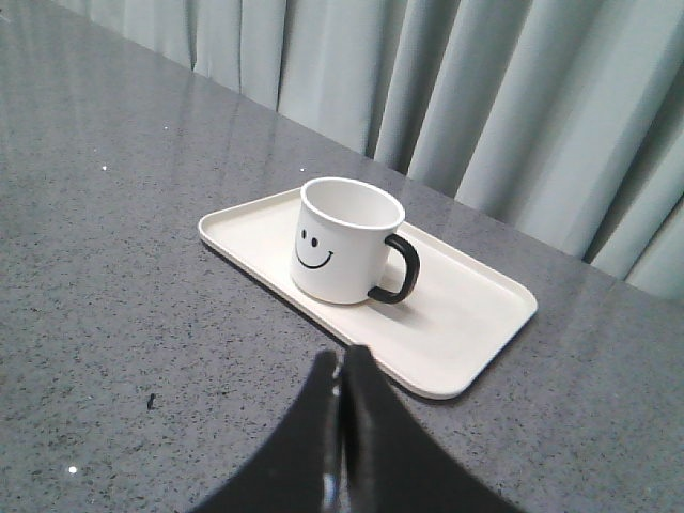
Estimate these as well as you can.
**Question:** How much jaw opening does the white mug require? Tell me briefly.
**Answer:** Edge to edge, the white mug spans 10.5 cm.

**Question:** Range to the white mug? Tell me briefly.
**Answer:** The distance from the camera to the white mug is 43.0 cm.

